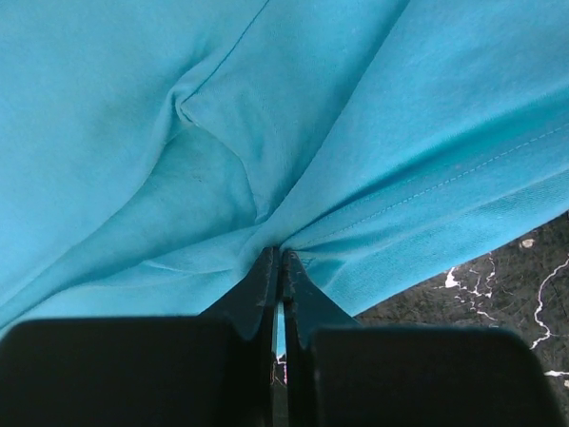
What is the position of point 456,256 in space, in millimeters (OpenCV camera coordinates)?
(69, 17, 149)

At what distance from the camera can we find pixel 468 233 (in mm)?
142

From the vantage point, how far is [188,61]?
0.14 metres

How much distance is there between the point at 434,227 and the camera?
0.465 ft

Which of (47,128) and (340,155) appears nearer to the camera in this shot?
(340,155)

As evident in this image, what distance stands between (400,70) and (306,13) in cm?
4.0

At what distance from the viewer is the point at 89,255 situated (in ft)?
0.62

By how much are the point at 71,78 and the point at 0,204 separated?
0.08 meters

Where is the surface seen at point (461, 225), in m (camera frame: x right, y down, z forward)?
(0.068, 0.005, 0.141)

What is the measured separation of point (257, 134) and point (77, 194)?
0.309 feet

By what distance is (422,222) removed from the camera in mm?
131

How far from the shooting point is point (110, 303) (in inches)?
7.68

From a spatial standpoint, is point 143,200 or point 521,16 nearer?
point 521,16

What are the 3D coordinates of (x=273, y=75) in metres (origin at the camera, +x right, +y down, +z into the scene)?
(-0.004, -0.051, 0.138)

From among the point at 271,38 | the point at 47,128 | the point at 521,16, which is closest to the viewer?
the point at 521,16

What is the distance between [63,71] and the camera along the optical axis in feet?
0.50

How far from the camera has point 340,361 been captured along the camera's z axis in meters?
0.03

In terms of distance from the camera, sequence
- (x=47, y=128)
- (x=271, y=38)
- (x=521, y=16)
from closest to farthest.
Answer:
(x=521, y=16), (x=271, y=38), (x=47, y=128)

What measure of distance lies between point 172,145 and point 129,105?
0.02 meters

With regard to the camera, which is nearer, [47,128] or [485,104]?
[485,104]

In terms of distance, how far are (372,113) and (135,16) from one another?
0.316 feet

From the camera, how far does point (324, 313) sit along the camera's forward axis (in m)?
0.09

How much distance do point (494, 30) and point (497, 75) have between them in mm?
14
